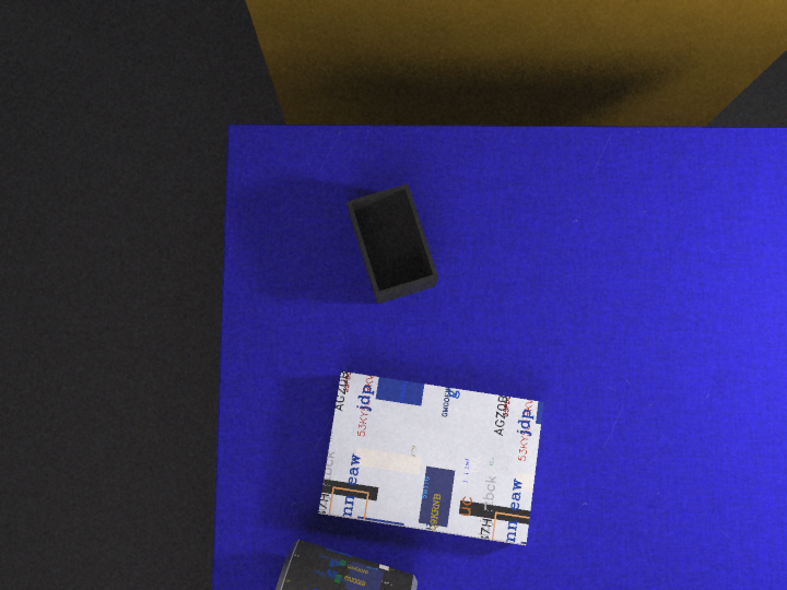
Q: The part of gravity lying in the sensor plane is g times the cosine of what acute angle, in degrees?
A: 81
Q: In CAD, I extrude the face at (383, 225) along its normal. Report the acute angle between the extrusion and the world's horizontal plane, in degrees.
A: 90
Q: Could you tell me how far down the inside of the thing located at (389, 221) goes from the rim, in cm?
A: 4.5
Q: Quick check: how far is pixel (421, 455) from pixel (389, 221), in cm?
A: 21.8
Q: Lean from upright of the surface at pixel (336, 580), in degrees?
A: 57
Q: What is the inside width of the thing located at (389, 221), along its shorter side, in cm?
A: 5.0
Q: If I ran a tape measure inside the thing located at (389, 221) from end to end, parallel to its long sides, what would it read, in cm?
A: 8.2
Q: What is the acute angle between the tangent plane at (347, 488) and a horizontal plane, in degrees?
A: 0
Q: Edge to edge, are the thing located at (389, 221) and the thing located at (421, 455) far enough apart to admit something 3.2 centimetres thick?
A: yes
